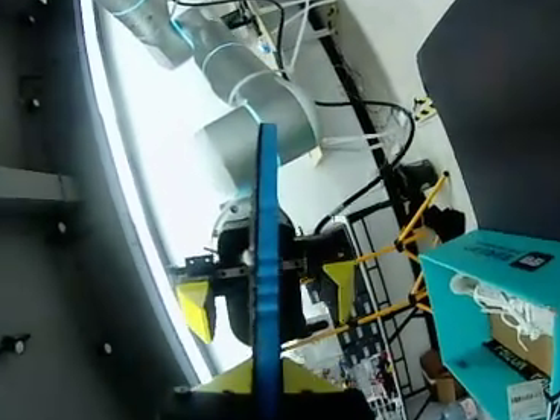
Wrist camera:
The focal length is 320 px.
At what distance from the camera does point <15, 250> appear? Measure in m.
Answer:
2.015
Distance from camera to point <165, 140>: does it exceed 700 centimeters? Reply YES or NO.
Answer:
NO
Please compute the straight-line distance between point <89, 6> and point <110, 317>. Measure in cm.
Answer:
377.4
